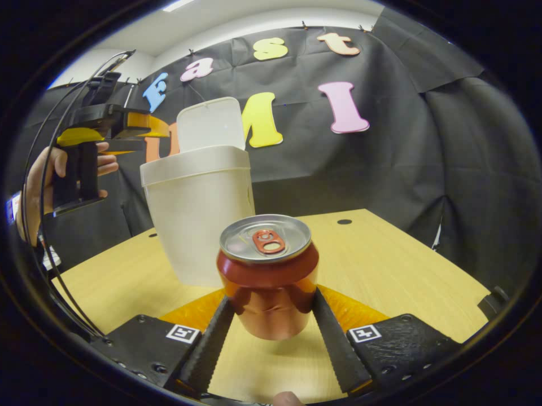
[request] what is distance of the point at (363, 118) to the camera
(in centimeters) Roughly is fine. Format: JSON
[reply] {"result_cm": 59}
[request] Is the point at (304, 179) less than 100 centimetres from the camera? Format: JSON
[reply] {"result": true}
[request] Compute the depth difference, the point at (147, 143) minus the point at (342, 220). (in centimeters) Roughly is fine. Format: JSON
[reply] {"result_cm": 25}
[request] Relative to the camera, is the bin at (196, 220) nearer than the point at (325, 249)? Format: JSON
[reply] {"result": true}
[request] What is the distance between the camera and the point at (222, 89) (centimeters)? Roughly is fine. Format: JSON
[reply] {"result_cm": 73}
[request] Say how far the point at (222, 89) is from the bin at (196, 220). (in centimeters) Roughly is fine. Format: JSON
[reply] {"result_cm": 84}
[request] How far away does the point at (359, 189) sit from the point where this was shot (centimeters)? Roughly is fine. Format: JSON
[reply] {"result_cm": 68}
